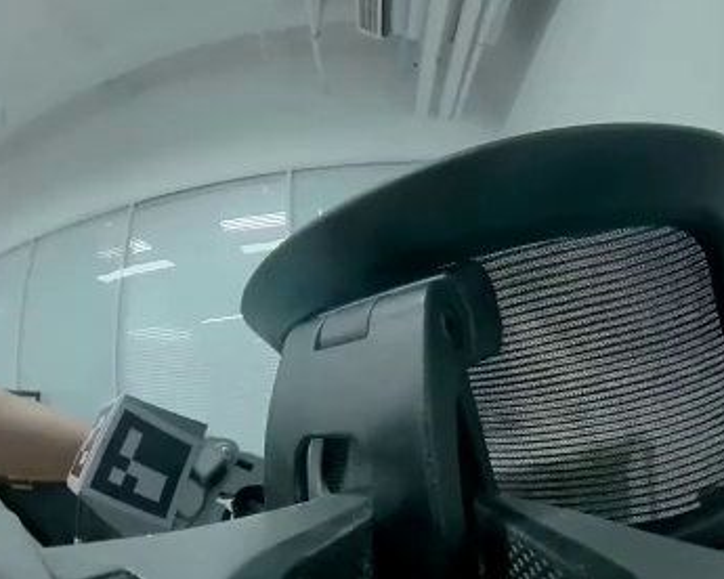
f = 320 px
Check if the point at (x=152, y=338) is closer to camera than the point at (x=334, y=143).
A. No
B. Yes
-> B.
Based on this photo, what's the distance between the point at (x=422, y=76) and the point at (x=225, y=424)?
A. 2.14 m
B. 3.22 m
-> A.
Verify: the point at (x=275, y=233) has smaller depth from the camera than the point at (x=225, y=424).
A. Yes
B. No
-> B.
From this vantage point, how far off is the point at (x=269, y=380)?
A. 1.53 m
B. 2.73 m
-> A.
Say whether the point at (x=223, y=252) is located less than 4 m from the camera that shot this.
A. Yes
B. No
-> A.
